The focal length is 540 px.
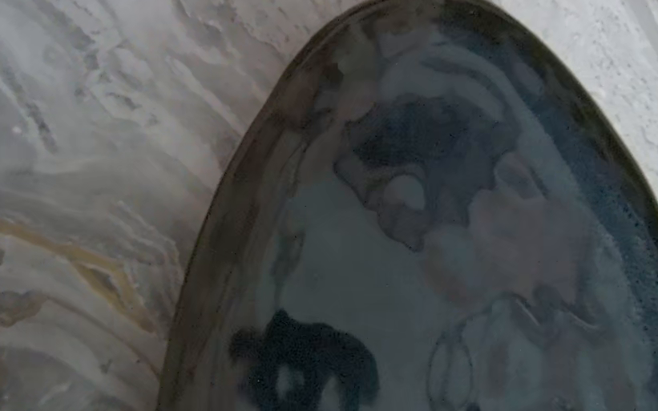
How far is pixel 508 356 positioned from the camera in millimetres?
153

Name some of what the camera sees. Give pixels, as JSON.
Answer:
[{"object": "black plate", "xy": [443, 269]}]

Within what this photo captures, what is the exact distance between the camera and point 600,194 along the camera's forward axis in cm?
16.6

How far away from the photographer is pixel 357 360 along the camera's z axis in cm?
13.3

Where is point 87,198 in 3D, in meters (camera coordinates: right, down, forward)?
(-0.054, -0.002, 0.121)

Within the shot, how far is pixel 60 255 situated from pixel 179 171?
3.1cm

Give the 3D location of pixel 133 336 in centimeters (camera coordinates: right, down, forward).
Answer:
(-4.4, 2.6, 12.3)

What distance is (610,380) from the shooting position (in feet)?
0.549

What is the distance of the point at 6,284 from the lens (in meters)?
0.114

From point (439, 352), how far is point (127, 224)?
83 mm

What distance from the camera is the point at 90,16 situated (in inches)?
4.84

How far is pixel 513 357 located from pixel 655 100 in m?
0.122

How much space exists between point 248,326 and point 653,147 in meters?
0.172

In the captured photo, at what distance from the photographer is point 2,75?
11.5 centimetres

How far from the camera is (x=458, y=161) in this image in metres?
0.146
